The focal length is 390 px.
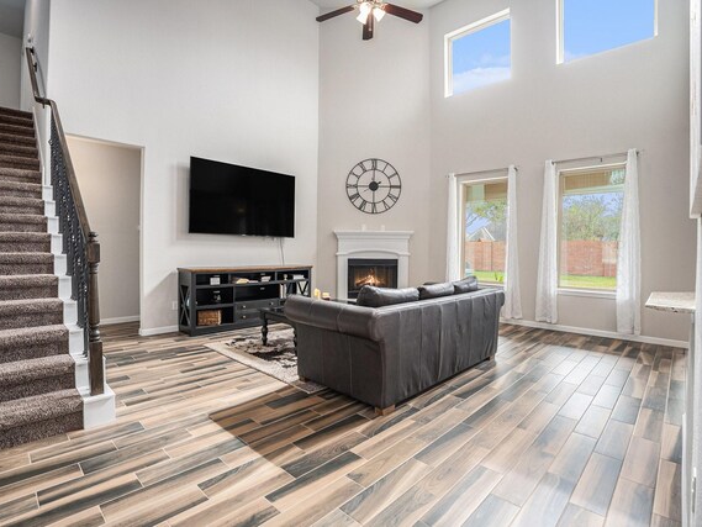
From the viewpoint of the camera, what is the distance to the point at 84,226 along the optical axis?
2525mm

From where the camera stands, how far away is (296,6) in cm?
657

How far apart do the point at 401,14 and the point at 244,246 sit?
12.1ft

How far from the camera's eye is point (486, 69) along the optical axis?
6472mm

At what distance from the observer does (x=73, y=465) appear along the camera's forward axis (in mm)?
2009

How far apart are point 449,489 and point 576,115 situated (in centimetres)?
536

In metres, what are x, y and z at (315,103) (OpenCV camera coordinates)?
(-0.64, -2.81, 6.90)

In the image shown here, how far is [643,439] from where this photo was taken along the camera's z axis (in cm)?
248

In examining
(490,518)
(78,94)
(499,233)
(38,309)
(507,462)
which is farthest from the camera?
(499,233)

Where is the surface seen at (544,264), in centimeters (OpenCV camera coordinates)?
(269, 2, 562)

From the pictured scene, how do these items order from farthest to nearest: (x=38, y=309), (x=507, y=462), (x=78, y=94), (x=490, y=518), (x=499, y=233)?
(x=499, y=233) → (x=78, y=94) → (x=38, y=309) → (x=507, y=462) → (x=490, y=518)

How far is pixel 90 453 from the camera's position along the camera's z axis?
2127 millimetres

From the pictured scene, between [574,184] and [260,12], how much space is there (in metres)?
5.35

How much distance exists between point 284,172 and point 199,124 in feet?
5.01

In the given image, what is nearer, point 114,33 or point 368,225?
point 114,33

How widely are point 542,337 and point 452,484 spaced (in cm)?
376

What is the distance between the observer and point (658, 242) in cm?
492

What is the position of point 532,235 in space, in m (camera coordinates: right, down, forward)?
(2.62, -0.41, 5.84)

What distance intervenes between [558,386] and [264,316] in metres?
2.86

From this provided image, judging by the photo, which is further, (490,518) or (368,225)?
(368,225)

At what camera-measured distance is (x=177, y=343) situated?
454 centimetres

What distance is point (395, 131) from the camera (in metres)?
6.97

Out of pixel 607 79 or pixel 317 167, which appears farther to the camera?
pixel 317 167
